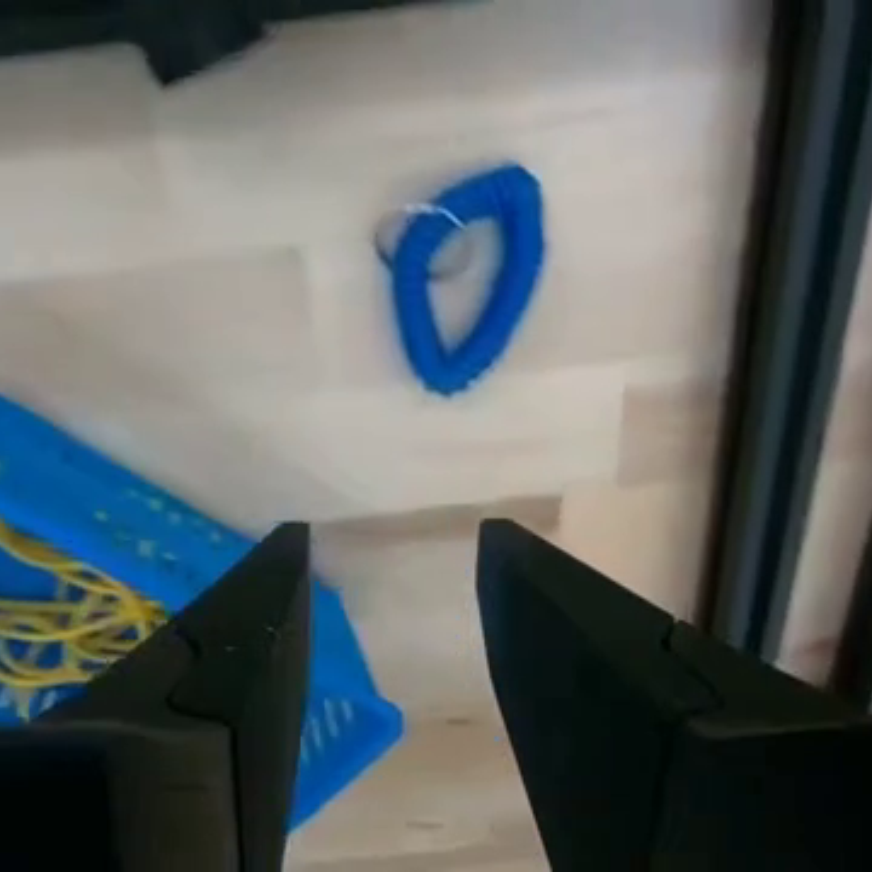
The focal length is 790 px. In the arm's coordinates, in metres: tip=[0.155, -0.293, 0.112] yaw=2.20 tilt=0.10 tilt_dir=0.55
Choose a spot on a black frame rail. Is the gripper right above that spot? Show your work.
Black frame rail: pixel (800, 340)
Going straight down, the gripper lands at: (378, 308)
Error right in the image ~ 0.110 m
Error up in the image ~ -0.005 m
Image right, in the arm's axes = (cos(yaw), sin(yaw)) = (cos(2.20), sin(2.20)) = (-0.589, 0.808)
Image up, in the arm's axes = (-sin(yaw), cos(yaw)) = (-0.808, -0.589)
Move = error right * image right + error up * image up = 0.110 * (-0.589, 0.808) + (-0.005) * (-0.808, -0.589) = (-0.061, 0.092) m
New position = tip + move = (0.155, -0.293) + (-0.061, 0.092) = (0.094, -0.201) m
Length of the move = sqrt((-0.061)**2 + 0.092**2) = 0.110 m
Lined up (within 0.02 m)? 0.110 >= 0.02, so no
